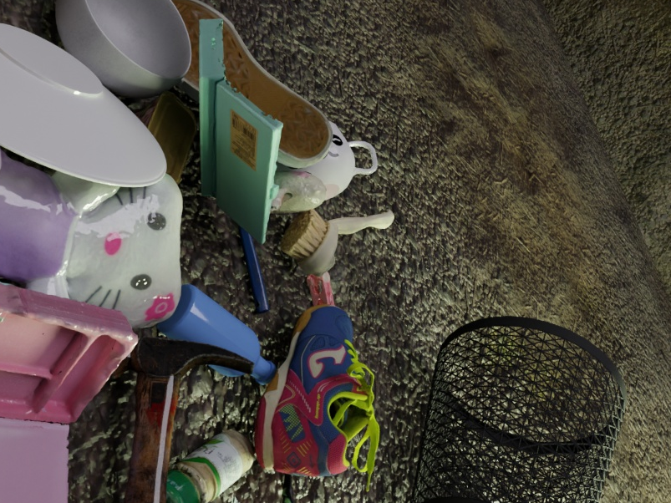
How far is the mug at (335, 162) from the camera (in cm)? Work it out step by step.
Edge pixels: (279, 211), (358, 140)
Actual span across the view: about 12.1 cm
Span in the image = sqrt((358 - 279)^2 + (211 - 140)^2) = 106 px
Focal length: about 770 px
Distance from the camera = focal length * actual span / span in the image = 770 * 12.1 / 106 = 87.9 cm
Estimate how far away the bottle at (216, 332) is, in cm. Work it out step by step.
Edge pixels: (175, 308), (273, 375)
Actual span across the view: about 10.4 cm
Span in the image = sqrt((273 - 175)^2 + (375 - 308)^2) = 119 px
Distance from the camera = focal length * actual span / span in the image = 770 * 10.4 / 119 = 67.3 cm
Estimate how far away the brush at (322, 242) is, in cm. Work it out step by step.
Edge pixels: (306, 274), (391, 211)
Actual span across the view: about 12.6 cm
Span in the image = sqrt((391 - 306)^2 + (274 - 211)^2) = 106 px
Distance from the camera = focal length * actual span / span in the image = 770 * 12.6 / 106 = 91.5 cm
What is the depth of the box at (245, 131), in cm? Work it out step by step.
Edge pixels: (202, 20), (262, 242)
Actual span across the view: about 20.6 cm
Span in the image = sqrt((262 - 202)^2 + (242 - 20)^2) = 230 px
Distance from the camera = focal length * actual span / span in the image = 770 * 20.6 / 230 = 69.0 cm
